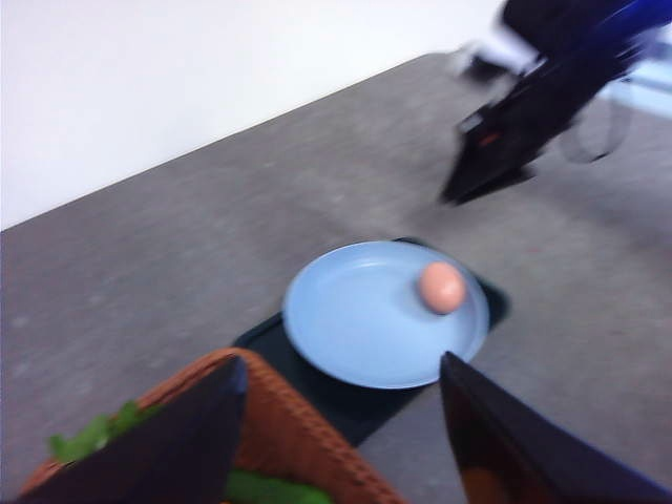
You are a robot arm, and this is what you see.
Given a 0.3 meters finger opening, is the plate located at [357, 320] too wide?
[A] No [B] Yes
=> [A] No
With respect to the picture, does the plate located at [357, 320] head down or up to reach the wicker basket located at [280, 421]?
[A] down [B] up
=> [A] down
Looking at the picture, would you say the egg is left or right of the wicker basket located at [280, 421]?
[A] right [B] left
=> [A] right
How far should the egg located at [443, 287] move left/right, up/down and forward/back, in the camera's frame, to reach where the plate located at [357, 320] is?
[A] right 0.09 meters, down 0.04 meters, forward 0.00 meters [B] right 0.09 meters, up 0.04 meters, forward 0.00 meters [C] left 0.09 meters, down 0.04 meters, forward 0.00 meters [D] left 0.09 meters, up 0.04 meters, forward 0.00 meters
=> [C] left 0.09 meters, down 0.04 meters, forward 0.00 meters
